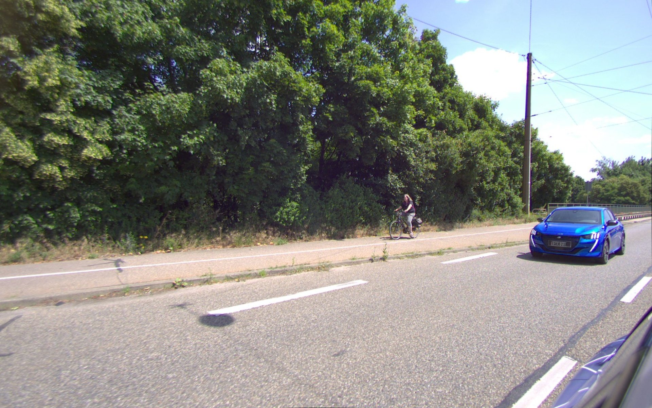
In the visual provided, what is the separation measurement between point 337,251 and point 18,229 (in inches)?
304

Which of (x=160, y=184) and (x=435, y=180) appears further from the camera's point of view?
(x=435, y=180)

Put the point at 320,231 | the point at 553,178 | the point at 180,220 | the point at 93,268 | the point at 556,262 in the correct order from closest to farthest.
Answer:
the point at 93,268 < the point at 556,262 < the point at 180,220 < the point at 320,231 < the point at 553,178

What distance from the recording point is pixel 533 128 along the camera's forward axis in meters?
28.6

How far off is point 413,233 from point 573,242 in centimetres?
631

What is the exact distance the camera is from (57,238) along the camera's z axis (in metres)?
8.30

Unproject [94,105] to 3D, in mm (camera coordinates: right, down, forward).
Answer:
(-5717, -2281, 8504)

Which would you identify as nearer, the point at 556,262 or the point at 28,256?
the point at 28,256

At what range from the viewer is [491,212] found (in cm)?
2113

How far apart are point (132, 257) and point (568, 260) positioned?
11123 millimetres

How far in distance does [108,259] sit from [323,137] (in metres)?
10.4

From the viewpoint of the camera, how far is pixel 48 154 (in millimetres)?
8115

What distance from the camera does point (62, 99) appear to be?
7.87 m

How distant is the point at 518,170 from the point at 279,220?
21.8m

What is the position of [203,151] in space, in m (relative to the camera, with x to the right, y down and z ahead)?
(-3.33, -1.32, 9.48)

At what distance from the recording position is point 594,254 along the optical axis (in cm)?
852

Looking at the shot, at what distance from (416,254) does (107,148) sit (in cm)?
905

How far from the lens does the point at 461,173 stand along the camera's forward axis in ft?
55.6

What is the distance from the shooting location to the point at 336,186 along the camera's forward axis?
15602 millimetres

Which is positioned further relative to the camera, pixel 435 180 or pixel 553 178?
pixel 553 178

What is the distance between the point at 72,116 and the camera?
7.89 m

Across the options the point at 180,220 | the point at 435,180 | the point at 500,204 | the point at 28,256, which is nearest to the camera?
the point at 28,256

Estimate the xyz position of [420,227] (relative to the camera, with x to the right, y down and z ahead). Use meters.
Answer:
(4.58, 1.20, 15.59)
